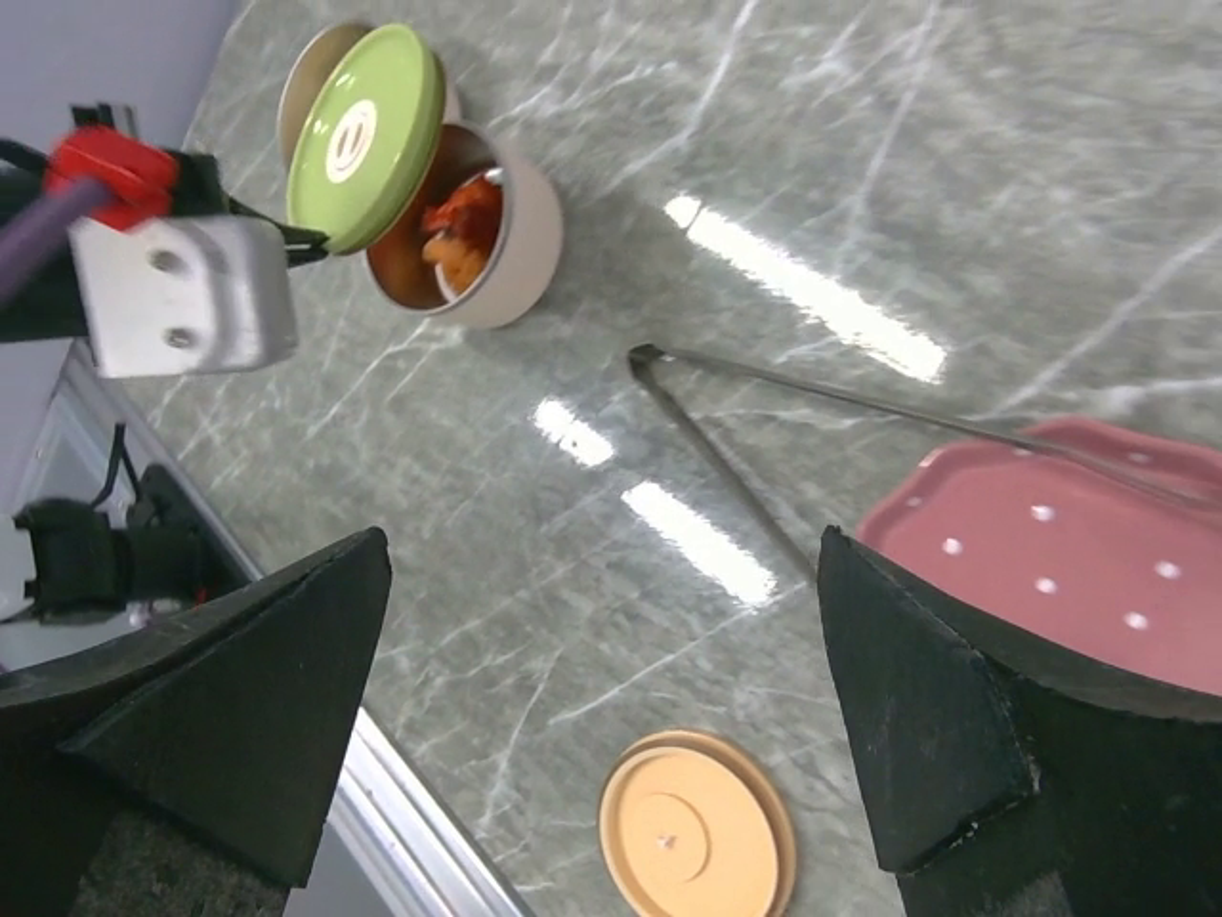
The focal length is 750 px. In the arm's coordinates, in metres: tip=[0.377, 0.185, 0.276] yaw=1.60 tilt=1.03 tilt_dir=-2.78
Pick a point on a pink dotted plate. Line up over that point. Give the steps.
Pink dotted plate: pixel (1079, 558)
Spot straight below the gripper: (871, 522)
Error right in the picture ≈ 0.090 m
Error up in the picture ≈ -0.015 m
Picture right, in the arm's axes = (cos(yaw), sin(yaw)) = (cos(1.60), sin(1.60)) = (-0.029, 1.000)
Picture up, in the arm's axes = (-sin(yaw), cos(yaw)) = (-1.000, -0.029)
Move = error right · picture right + error up · picture up = 0.090 · (-0.029, 1.000) + (-0.015) · (-1.000, -0.029) = (0.012, 0.090) m
New position = tip + move = (0.377, 0.185) + (0.012, 0.090) = (0.389, 0.275) m
Length of the move = √(0.012² + 0.090²) = 0.091 m
Already lined up (within 0.02 m)? 0.091 ≥ 0.02, so no
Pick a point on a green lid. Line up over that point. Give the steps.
Green lid: pixel (371, 134)
Spot straight below the gripper: (871, 522)
Error right in the picture ≈ -0.197 m
Error up in the picture ≈ 0.185 m
Picture right, in the arm's axes = (cos(yaw), sin(yaw)) = (cos(1.60), sin(1.60)) = (-0.029, 1.000)
Picture up, in the arm's axes = (-sin(yaw), cos(yaw)) = (-1.000, -0.029)
Move = error right · picture right + error up · picture up = -0.197 · (-0.029, 1.000) + 0.185 · (-1.000, -0.029) = (-0.179, -0.202) m
New position = tip + move = (0.377, 0.185) + (-0.179, -0.202) = (0.198, -0.017) m
Length of the move = √((-0.179)² + (-0.202)²) = 0.270 m
Already lined up (within 0.02 m)? 0.270 ≥ 0.02, so no
